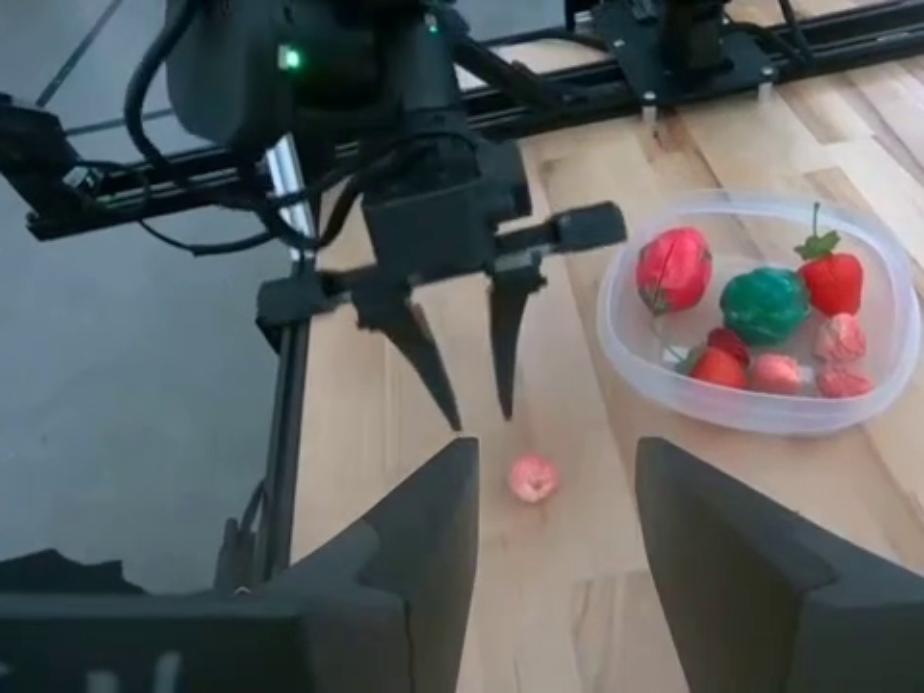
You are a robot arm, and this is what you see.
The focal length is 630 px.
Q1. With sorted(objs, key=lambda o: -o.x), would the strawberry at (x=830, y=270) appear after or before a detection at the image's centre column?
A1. Before.

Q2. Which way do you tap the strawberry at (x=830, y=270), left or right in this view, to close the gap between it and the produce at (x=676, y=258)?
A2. Left.

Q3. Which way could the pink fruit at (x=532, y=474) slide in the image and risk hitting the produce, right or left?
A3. Right.

